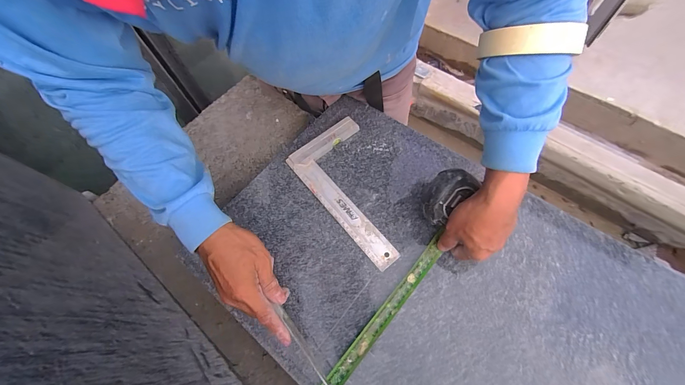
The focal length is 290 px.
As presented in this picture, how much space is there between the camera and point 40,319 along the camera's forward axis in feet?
0.754

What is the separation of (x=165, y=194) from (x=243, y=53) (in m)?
0.183

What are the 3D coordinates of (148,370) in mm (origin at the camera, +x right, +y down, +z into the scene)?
(-186, 170, 277)

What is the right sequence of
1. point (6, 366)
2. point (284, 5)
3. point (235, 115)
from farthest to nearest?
point (235, 115), point (284, 5), point (6, 366)

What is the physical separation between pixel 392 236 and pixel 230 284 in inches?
9.52

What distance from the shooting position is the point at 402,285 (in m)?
0.412

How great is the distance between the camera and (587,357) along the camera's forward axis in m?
0.364

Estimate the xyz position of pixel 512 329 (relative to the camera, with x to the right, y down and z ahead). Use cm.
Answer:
(22.5, 18.1, 38.1)

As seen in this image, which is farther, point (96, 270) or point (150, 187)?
point (96, 270)

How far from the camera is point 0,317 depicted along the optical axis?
0.205 meters

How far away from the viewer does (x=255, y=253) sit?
13.49 inches

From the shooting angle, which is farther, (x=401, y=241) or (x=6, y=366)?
(x=401, y=241)

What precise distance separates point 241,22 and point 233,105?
40.9 centimetres

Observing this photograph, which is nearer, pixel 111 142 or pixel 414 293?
pixel 111 142

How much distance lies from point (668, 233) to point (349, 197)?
1.342 m

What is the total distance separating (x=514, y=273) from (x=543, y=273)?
0.130ft

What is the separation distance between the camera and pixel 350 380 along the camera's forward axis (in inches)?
14.47

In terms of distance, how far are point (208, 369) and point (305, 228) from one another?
221 millimetres

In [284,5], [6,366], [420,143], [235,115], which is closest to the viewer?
[6,366]

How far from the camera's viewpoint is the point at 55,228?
37.3 cm

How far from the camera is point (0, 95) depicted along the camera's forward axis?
56.4 centimetres

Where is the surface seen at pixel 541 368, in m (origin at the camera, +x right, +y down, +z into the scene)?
(0.249, 0.220, 0.361)

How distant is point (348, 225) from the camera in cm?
45.7
